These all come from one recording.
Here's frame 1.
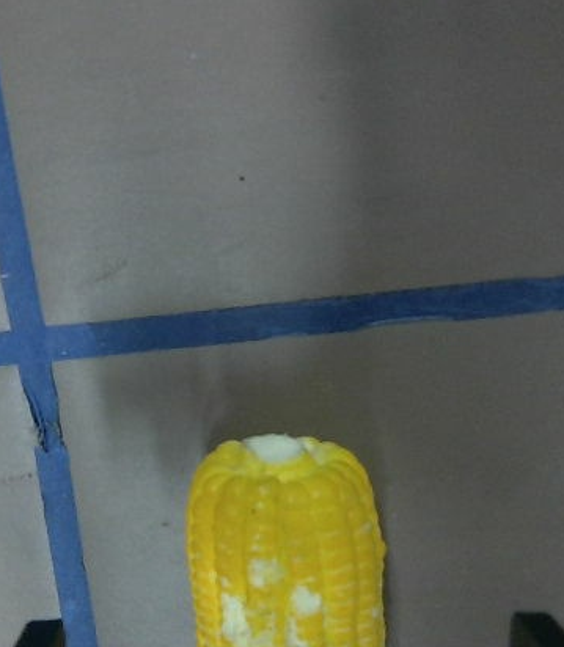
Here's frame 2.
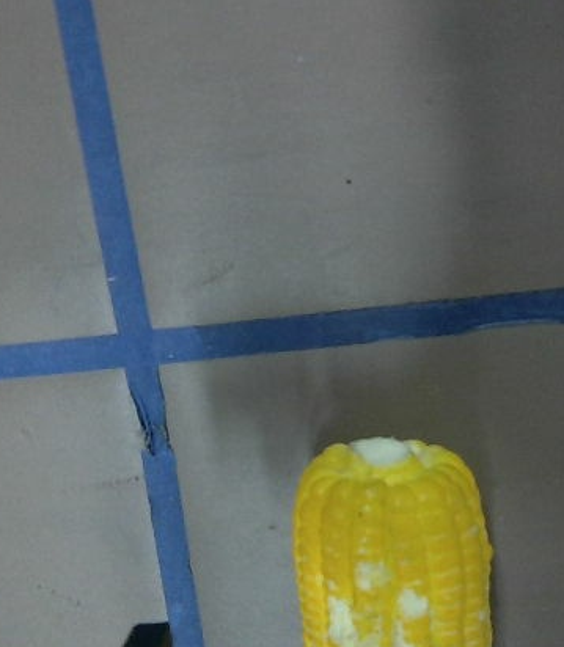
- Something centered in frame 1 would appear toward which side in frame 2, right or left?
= right
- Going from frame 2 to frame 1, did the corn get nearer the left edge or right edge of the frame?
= left edge
